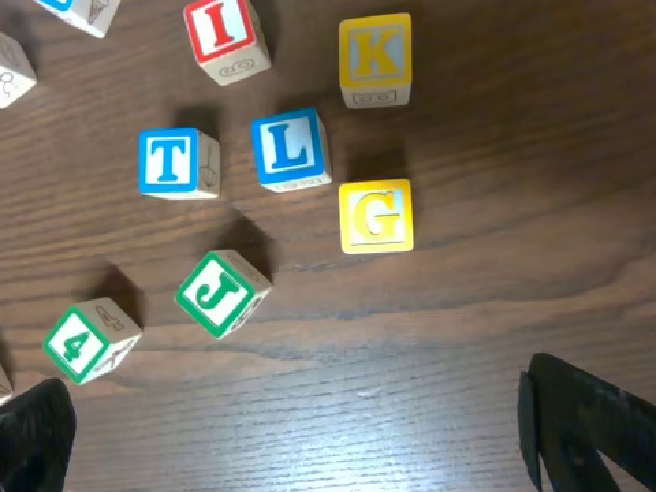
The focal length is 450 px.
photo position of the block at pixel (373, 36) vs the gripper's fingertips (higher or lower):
higher
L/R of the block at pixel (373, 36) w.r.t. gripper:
right
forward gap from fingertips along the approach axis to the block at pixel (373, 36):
13.4 centimeters
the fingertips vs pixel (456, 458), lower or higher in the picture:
higher
